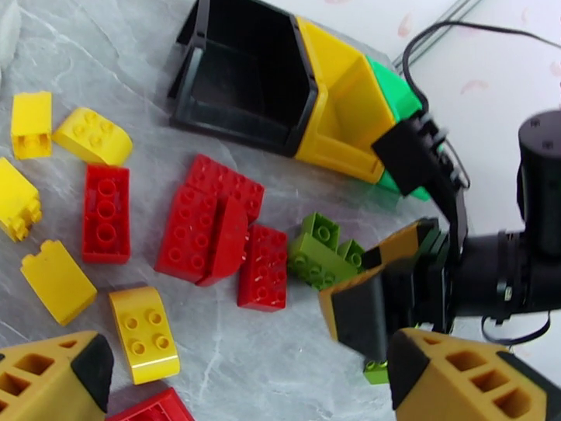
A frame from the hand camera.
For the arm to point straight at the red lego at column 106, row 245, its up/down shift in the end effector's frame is 32 millimeters down.
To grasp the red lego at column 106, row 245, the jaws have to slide left.
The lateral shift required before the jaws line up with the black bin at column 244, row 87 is 7 millimeters to the left.
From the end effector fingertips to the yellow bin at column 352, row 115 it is 365 millimeters.
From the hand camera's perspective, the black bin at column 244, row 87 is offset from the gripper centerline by 25 millimeters up.
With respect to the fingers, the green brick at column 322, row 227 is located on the right.
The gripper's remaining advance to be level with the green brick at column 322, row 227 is 183 millimeters.
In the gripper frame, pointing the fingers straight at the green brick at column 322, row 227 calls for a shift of 63 millimeters to the right and 77 millimeters down.
